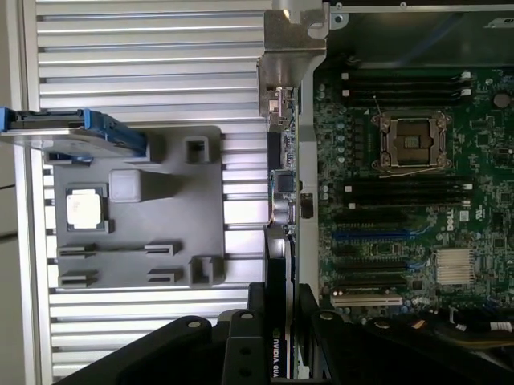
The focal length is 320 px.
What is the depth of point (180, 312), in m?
0.423
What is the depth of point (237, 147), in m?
0.415
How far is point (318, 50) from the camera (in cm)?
13.1
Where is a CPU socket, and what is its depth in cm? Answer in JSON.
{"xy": [413, 136], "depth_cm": 39.3}
